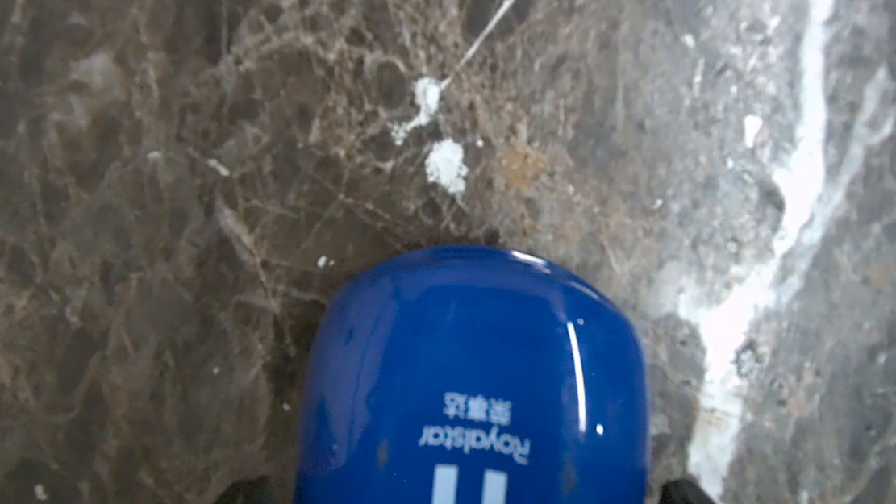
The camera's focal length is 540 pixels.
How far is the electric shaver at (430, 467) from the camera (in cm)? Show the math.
Physical span ≈ 5.0 cm
Edges: (299, 456), (645, 487)
Apparent span = √((645 - 299)² + (487 - 456)²) = 347 px
Depth = focal length × physical span / apparent span = 540 × 5.0 / 347 = 7.8 cm
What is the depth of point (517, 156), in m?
0.10
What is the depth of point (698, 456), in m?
0.11
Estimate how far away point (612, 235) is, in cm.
10.4
